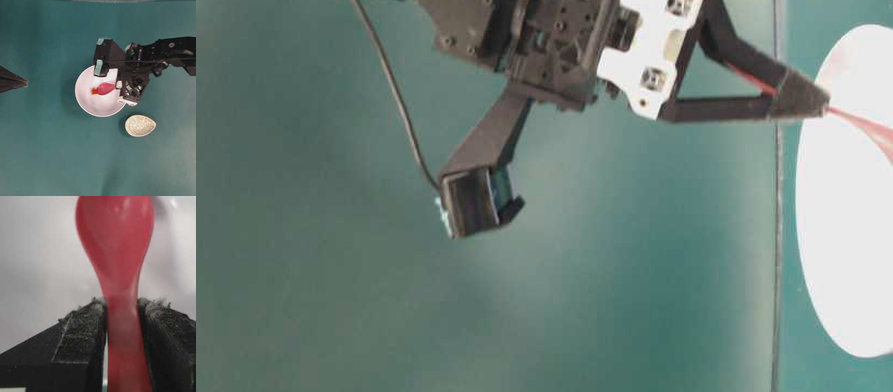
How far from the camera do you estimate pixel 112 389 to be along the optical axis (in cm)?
13.4

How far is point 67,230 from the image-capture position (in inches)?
9.09

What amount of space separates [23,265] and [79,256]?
1.19 inches

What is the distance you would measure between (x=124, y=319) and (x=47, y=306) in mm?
73

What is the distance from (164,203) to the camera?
0.713ft

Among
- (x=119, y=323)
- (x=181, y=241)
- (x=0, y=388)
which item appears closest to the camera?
(x=0, y=388)

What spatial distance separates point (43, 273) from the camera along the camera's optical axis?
22.7 centimetres

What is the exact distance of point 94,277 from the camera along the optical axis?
0.229 m

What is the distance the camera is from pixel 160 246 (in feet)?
0.727

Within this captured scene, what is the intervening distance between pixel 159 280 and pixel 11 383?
148 mm

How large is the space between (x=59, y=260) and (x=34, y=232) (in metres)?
0.020

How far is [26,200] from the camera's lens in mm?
226

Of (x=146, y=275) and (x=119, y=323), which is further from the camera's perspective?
(x=146, y=275)

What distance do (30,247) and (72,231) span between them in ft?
0.079

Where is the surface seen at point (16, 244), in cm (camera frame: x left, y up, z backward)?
(4.3, 2.6, -22.4)

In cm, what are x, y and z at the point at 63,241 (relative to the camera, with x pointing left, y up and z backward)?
(1.9, 2.9, -23.1)

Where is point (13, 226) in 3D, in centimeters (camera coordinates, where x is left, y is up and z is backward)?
(4.4, 3.6, -22.4)

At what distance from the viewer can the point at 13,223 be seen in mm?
224

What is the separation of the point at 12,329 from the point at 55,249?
52 mm

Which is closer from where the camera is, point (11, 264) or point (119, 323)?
point (119, 323)

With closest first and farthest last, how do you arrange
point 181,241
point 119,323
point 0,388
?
1. point 0,388
2. point 119,323
3. point 181,241

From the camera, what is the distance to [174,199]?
8.44 inches
